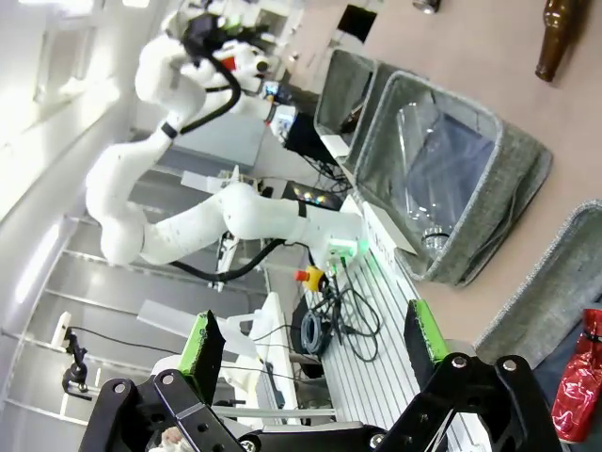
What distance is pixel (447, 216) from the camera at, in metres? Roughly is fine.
The camera is 0.48 m from pixel (447, 216).

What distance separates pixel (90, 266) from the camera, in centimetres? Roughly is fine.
I'd say 340 cm.

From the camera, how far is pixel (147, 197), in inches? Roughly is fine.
It's 176 in away.

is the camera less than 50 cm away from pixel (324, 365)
No.

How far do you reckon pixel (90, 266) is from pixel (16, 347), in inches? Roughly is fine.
Roughly 53 in in a straight line.

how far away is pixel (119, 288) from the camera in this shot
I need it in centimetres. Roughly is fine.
344 cm from the camera.

